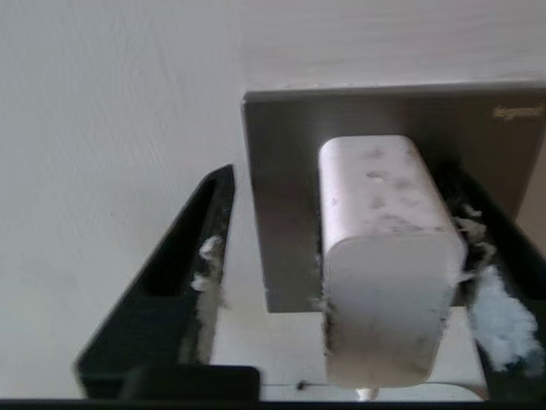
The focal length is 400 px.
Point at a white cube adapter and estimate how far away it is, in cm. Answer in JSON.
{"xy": [395, 250], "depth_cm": 7.9}
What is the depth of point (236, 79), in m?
0.117
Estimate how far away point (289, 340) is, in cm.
18.5
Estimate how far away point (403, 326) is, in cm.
9.0
